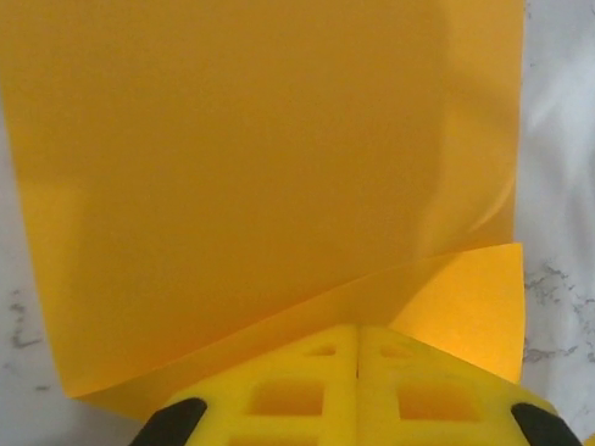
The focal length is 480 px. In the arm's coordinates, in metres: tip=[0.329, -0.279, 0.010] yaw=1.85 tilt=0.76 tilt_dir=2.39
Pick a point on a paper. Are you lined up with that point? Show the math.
Paper: pixel (261, 106)
Spot straight below the gripper: (357, 351)
Error right in the picture ≈ -0.020 m
Error up in the picture ≈ 0.047 m
Picture right, in the arm's axes = (cos(yaw), sin(yaw)) = (cos(1.85), sin(1.85)) = (-0.276, 0.961)
Picture up, in the arm's axes = (-sin(yaw), cos(yaw)) = (-0.961, -0.276)
Move = error right · picture right + error up · picture up = -0.020 · (-0.276, 0.961) + 0.047 · (-0.961, -0.276) = (-0.040, -0.032) m
Target = tip + move = (0.329, -0.279) + (-0.040, -0.032) = (0.289, -0.311) m
Distance to move = √((-0.040)² + (-0.032)²) = 0.051 m
Lined up (within 0.02 m)? 0.051 ≥ 0.02, so no
